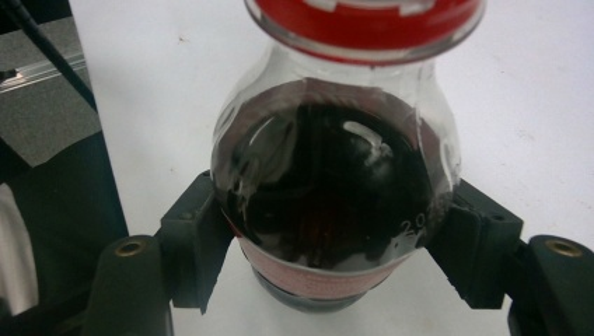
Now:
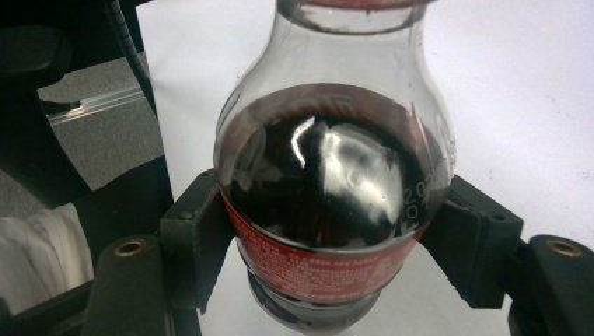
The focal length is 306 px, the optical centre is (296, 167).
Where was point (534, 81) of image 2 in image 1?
[481, 44]
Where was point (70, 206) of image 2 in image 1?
[4, 187]
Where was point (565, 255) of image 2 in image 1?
on the gripper
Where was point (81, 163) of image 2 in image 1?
[26, 139]
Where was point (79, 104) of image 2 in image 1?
[14, 73]
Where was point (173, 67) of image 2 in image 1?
[107, 30]
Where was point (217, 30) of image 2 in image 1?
out of view
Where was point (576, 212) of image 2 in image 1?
[509, 170]
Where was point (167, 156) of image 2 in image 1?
[105, 131]
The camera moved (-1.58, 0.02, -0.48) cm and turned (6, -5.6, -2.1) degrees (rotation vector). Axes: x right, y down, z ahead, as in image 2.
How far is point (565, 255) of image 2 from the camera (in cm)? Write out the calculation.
Same point in image 1: it moves with the camera, so can't triangulate
Depth ~ 6.2 cm
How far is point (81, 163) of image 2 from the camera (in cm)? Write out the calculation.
Same point in image 1: (26, 139)
Lens distortion: small
With the camera's turn undone = (26, 139) rotated by (-6, 5.6, 2.1) degrees = (77, 163)
Shift in x = 77 - 81 = -4 px, too small to triangulate
Depth ~ 114.4 cm
